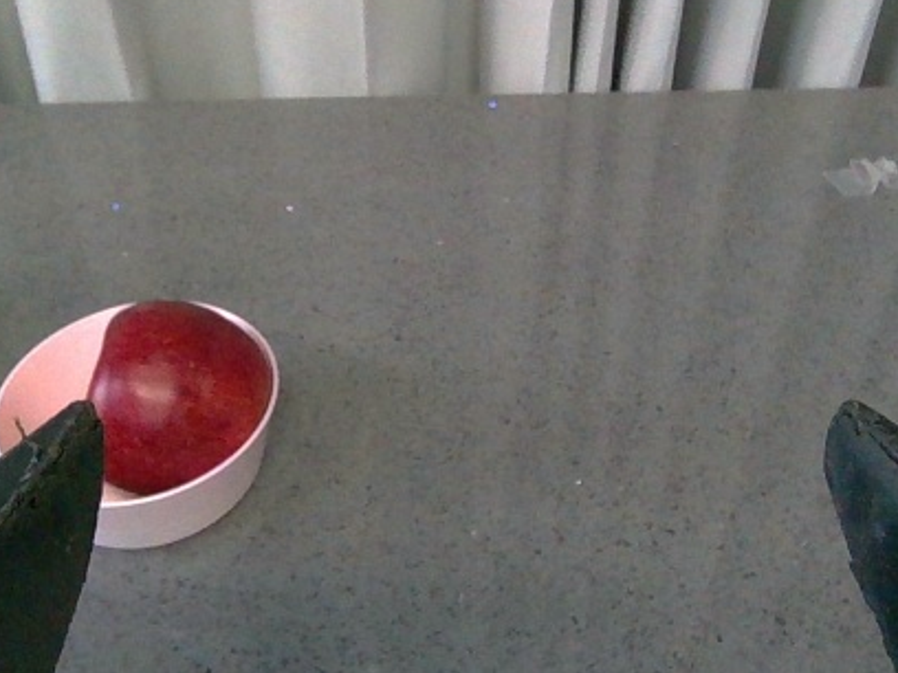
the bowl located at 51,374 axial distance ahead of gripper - 24.7 centimetres
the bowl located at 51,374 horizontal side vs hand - left
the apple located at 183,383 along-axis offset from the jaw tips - 19.2 centimetres
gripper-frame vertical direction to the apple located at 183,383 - down
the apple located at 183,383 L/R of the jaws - left
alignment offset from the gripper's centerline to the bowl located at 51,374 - 17.0 centimetres to the left, 19.6 centimetres down
